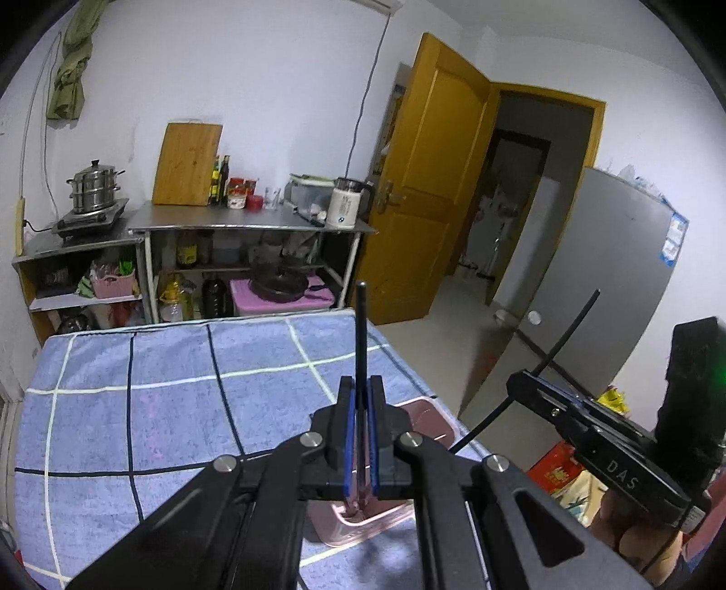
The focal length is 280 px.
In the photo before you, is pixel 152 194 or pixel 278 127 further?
pixel 278 127

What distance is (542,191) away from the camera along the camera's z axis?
2.208 metres

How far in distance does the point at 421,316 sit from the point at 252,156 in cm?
171.4

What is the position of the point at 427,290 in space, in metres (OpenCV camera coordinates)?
(0.527, -0.167, 2.104)

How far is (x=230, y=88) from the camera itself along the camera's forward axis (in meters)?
0.975

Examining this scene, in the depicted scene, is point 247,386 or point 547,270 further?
point 547,270

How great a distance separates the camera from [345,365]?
52.0 cm

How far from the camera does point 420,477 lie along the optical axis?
0.062m

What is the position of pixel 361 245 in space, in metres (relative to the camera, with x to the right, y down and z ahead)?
(0.016, -0.381, 1.572)

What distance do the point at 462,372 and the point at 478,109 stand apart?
179.0 centimetres

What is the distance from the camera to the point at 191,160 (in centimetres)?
106.1

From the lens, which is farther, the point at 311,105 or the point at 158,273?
the point at 311,105

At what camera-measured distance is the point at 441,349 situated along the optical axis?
1951 millimetres

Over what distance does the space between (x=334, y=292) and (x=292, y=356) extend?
3.639 ft

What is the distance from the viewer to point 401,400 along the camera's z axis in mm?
471

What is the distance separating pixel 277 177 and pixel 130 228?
876 millimetres

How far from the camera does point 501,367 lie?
1.142 m

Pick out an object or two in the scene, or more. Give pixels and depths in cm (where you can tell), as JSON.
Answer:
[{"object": "kettle", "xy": [346, 202], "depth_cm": 123.9}, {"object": "pink utensil holder", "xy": [431, 419], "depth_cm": 29.6}, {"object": "yellow door", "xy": [426, 181], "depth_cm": 150.8}, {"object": "steamer pot", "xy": [95, 186]}, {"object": "steel counter", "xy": [245, 220], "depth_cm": 110.7}, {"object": "blue checked cloth", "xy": [159, 408], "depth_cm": 31.8}]
